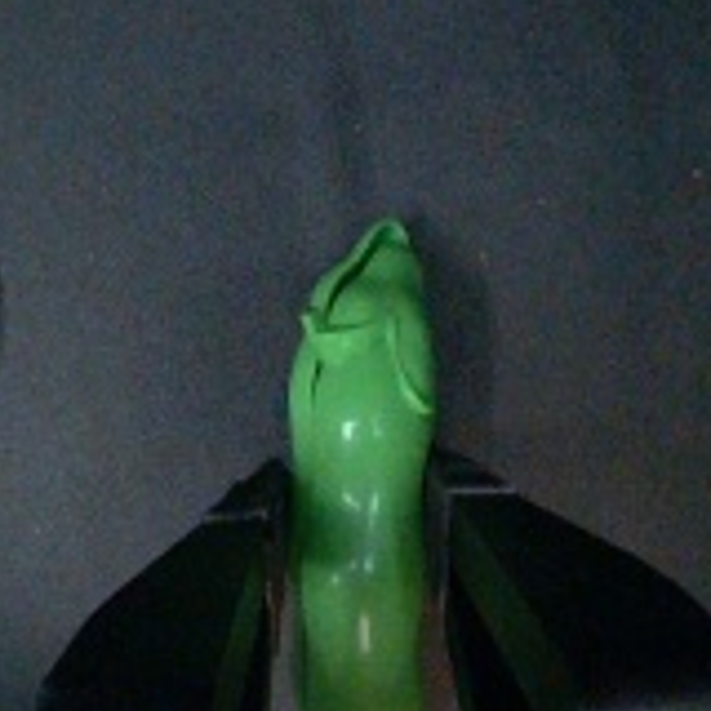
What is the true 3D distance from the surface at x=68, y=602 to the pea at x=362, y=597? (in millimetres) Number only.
78
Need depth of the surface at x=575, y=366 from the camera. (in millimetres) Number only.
153
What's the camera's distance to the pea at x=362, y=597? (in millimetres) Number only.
125
